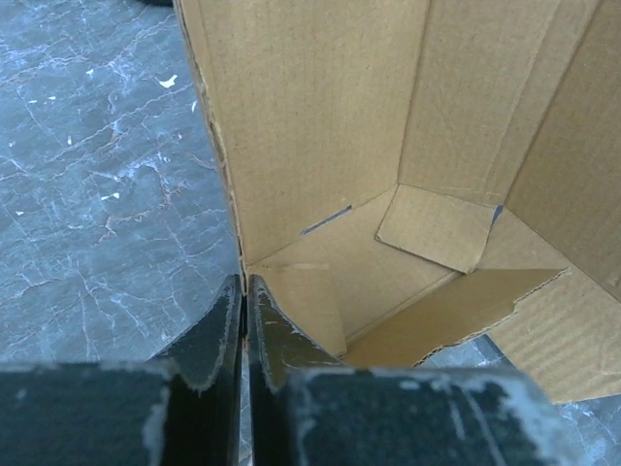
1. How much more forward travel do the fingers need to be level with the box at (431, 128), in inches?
2.9
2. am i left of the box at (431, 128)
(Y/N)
Y
